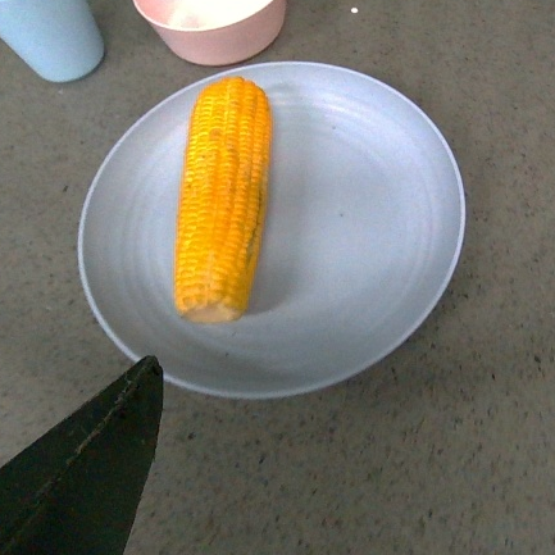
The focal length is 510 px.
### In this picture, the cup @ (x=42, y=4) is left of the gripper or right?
left

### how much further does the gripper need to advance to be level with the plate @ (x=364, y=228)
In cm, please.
19.8 cm

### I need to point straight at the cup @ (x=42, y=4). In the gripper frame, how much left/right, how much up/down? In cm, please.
left by 20.1 cm and up by 4.4 cm

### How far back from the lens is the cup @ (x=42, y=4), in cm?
33.9 cm

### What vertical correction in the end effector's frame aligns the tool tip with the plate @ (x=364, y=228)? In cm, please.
down by 7.2 cm

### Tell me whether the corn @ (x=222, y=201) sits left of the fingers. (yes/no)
yes

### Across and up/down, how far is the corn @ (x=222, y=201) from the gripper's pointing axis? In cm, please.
left by 6.6 cm and down by 4.4 cm

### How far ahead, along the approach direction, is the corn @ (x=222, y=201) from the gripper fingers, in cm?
17.6 cm

